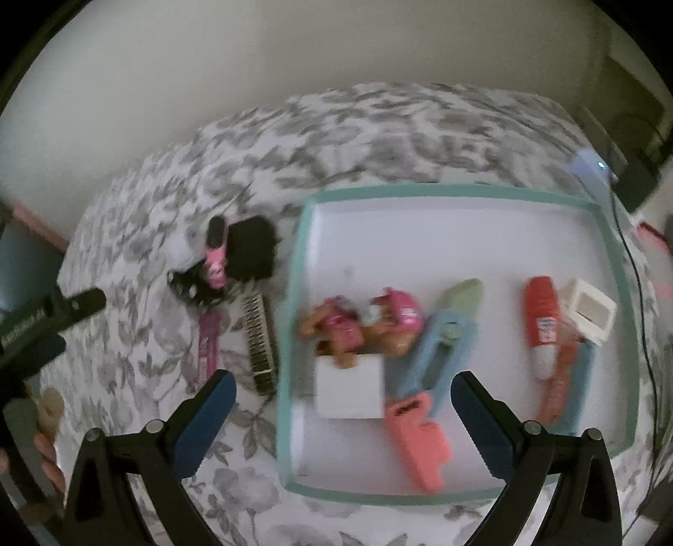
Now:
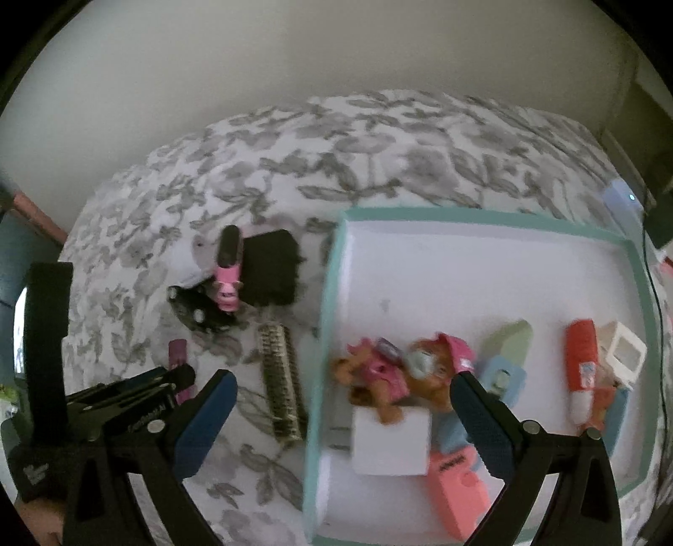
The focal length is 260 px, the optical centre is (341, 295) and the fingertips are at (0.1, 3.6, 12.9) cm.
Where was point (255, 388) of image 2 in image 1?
[240, 351]
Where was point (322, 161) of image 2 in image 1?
[296, 155]
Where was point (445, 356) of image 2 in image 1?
[390, 306]
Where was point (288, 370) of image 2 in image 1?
[266, 331]
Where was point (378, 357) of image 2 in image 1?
[336, 311]
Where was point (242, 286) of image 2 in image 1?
[228, 264]
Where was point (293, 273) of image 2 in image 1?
[271, 251]
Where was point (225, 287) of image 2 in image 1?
[213, 266]
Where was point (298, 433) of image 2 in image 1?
[274, 385]
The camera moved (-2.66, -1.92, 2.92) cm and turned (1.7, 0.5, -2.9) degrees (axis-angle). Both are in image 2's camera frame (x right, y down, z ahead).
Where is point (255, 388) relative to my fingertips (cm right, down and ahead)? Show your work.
In image 1: (240, 351)
Lens distortion: too large to triangulate
Estimated depth ≈ 17.6 cm
Right of the camera ≈ -6.4 cm
Down from the camera ≈ 6.9 cm
From the fingertips = (right, down, depth) − fingertips = (-6.4, 6.9, 17.6) − (0.1, 3.6, 12.9) = (-6.5, 3.3, 4.7) cm
If I closed now, would that point be between the fingertips? no
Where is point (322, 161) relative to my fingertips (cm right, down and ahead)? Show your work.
In image 1: (296, 155)
Lens distortion: too large to triangulate
Estimated depth ≈ 23.7 cm
Right of the camera ≈ -1.9 cm
Down from the camera ≈ -13.6 cm
From the fingertips = (right, down, depth) − fingertips = (-1.9, -13.6, 23.7) − (0.1, 3.6, 12.9) = (-2.0, -17.2, 10.8) cm
If I closed now, would that point be between the fingertips? no
